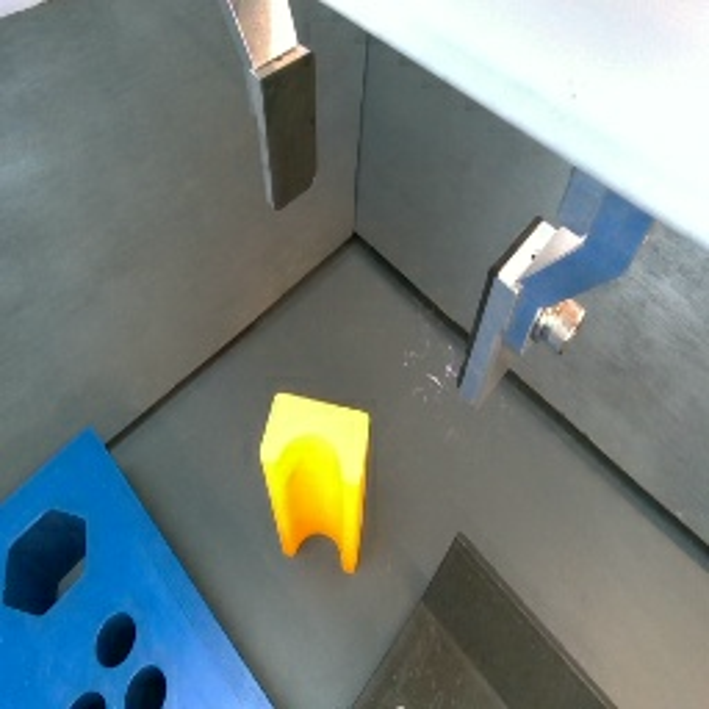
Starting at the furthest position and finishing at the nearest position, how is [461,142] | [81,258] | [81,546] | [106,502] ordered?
[461,142] → [81,258] → [81,546] → [106,502]

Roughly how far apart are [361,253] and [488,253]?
0.388ft

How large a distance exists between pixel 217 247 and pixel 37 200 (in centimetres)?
11.8

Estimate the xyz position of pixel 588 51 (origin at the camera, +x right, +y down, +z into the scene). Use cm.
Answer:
(3.7, -3.6, 6.6)

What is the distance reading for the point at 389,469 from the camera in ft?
1.01

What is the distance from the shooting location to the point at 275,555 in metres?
0.28

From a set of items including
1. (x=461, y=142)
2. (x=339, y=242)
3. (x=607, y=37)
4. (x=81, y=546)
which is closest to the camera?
(x=607, y=37)

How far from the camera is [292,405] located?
0.21m

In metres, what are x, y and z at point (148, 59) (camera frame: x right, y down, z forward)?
(-0.144, -0.162, 0.312)

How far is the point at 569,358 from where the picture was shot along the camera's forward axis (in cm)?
31.3

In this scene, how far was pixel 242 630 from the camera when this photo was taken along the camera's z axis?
257 millimetres

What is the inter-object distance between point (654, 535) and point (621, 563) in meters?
0.03

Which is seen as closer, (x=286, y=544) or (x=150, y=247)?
(x=286, y=544)

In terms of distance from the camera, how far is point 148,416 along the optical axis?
0.33 metres

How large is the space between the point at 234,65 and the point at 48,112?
0.441 feet

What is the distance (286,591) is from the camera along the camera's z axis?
0.27 meters

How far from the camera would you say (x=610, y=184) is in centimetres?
6.9

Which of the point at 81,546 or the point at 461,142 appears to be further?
the point at 461,142

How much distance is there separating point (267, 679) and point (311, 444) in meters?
0.12

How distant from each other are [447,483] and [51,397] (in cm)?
27.1

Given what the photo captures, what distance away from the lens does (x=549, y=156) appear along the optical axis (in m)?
0.32

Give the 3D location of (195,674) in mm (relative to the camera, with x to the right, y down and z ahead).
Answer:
(-71, 112, 202)
